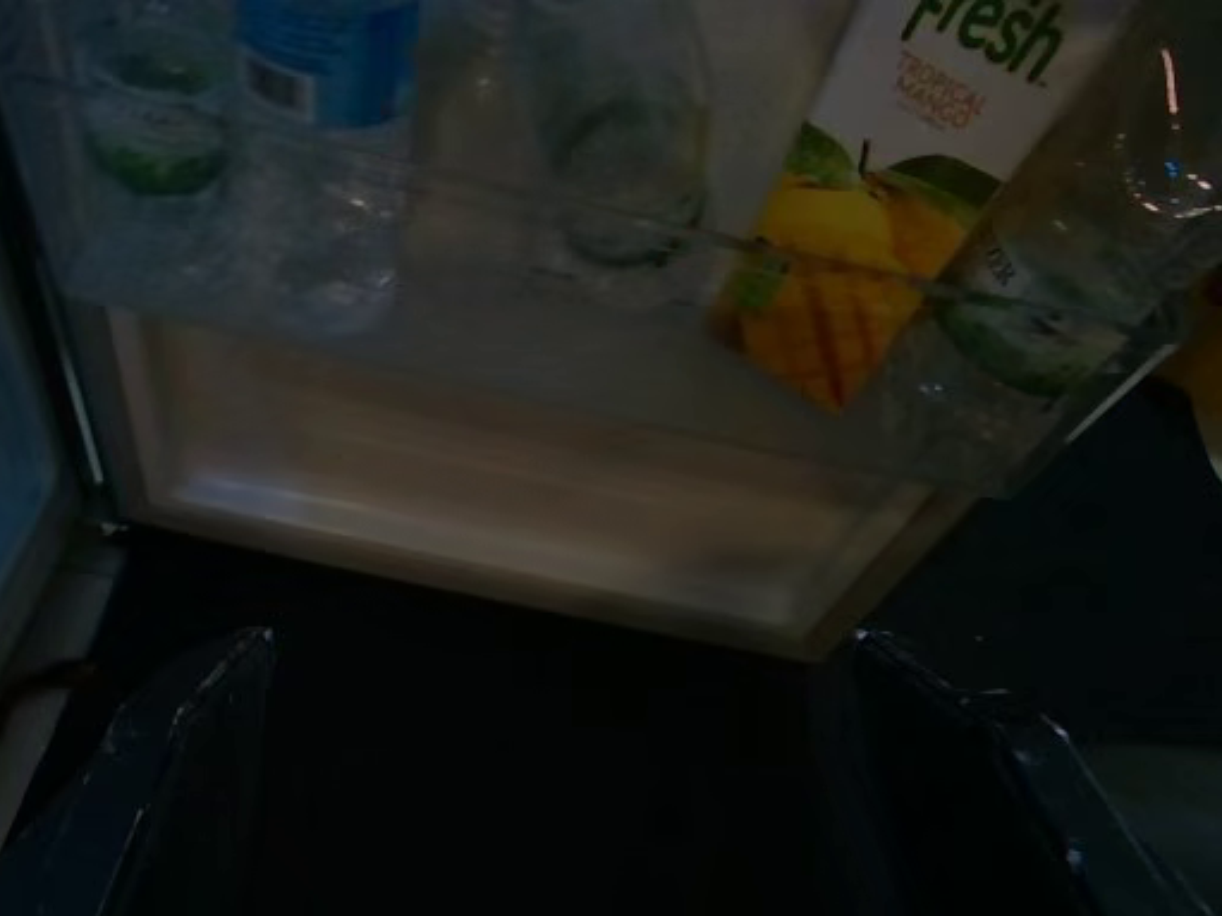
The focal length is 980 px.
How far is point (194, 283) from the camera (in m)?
0.376
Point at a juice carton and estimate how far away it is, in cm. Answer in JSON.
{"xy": [943, 89], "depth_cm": 31.2}
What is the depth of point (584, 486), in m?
0.584
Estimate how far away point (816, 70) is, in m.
0.325
